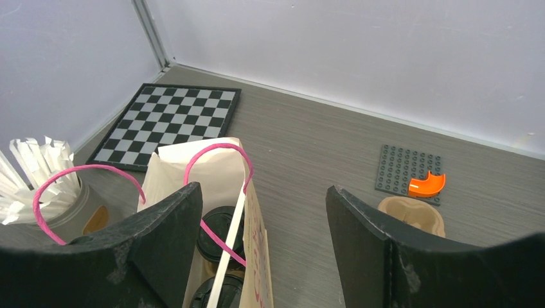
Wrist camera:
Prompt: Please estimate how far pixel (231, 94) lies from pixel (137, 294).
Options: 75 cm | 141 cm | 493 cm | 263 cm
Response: 75 cm

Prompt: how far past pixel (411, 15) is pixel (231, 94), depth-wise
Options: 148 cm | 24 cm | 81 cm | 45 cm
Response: 24 cm

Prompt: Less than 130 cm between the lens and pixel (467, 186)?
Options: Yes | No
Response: Yes

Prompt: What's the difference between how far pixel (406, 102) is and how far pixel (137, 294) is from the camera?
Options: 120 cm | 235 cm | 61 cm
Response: 61 cm

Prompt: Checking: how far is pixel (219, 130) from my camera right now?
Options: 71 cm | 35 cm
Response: 71 cm

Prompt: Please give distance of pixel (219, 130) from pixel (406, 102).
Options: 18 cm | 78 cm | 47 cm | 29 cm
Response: 47 cm

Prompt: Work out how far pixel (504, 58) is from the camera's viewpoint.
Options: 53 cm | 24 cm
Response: 53 cm

